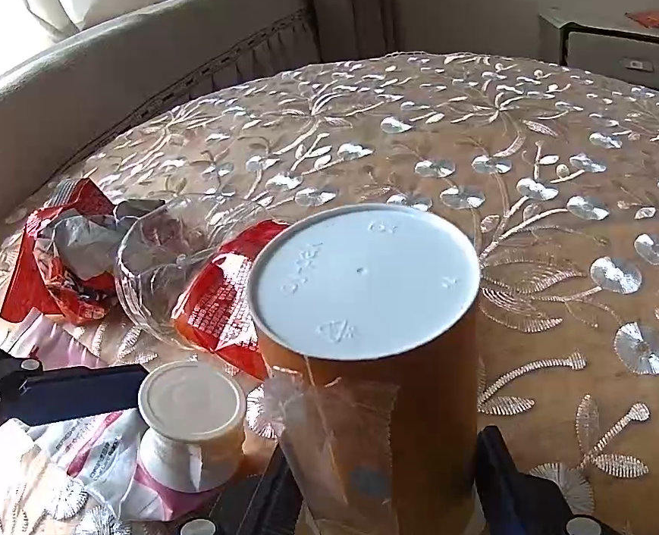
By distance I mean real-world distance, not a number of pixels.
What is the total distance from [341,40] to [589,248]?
3.975 ft

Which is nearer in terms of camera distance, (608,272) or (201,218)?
(608,272)

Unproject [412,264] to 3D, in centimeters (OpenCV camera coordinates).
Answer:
(1.3, -0.1, 7.5)

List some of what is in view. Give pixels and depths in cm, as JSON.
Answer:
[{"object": "upright orange canister", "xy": [385, 378], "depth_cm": 6.5}]

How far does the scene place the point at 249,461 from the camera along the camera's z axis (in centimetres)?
13.7

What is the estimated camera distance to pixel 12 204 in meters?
0.392

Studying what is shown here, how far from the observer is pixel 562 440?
0.126 meters

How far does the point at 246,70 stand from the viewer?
0.878 m

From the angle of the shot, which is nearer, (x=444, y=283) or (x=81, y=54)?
(x=444, y=283)

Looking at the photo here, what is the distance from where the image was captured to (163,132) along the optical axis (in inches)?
16.58

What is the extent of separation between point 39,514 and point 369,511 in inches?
5.47

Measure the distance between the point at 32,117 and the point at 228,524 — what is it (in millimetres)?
501

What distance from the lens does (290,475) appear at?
94mm

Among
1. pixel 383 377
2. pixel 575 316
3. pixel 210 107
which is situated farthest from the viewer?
pixel 210 107

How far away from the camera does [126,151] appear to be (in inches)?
16.05

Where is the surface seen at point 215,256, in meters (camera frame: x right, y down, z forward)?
(-0.040, -0.004, 0.162)

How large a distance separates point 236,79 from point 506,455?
0.883 m

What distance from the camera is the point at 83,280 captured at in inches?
7.51
